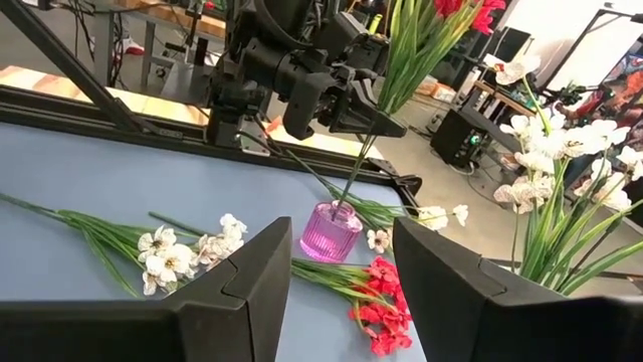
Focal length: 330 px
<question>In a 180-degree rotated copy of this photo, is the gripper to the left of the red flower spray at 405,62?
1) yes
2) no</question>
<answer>2)</answer>
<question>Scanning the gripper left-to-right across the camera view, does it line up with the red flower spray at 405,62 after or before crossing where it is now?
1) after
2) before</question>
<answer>1)</answer>
